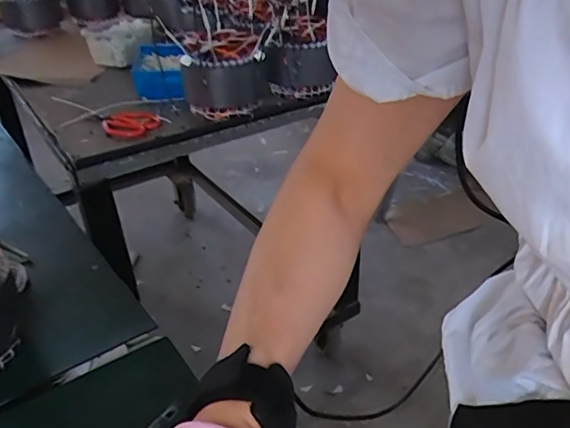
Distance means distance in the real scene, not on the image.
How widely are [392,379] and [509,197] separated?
4.553ft

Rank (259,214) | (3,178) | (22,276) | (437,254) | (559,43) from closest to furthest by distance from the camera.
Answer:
(559,43), (22,276), (3,178), (437,254), (259,214)

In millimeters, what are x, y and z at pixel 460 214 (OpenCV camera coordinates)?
(652, 2, 1937)

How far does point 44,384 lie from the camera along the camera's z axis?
56.4cm

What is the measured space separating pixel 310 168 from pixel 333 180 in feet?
0.07

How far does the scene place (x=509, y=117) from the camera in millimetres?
206

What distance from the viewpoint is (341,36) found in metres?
0.30

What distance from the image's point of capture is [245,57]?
96.6cm

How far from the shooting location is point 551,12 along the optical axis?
0.18 meters

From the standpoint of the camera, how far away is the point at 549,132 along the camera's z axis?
19.6 cm

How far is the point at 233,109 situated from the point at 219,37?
134 millimetres

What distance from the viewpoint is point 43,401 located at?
1.773 feet

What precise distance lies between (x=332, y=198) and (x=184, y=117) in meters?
0.67

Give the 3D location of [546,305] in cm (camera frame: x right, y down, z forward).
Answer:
(16.0, 5.6, 31.5)

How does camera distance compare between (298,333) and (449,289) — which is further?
(449,289)

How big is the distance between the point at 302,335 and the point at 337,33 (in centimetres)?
18.1

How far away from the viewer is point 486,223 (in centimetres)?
192.8

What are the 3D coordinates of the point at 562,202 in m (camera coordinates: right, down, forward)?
(0.112, -0.005, 0.208)

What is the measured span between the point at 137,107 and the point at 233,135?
22.3 centimetres

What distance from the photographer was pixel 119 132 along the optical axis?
91.8cm

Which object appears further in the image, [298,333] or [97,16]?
[97,16]

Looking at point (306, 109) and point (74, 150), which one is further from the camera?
point (306, 109)

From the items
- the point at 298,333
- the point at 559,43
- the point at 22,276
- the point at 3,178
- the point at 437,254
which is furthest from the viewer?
the point at 437,254
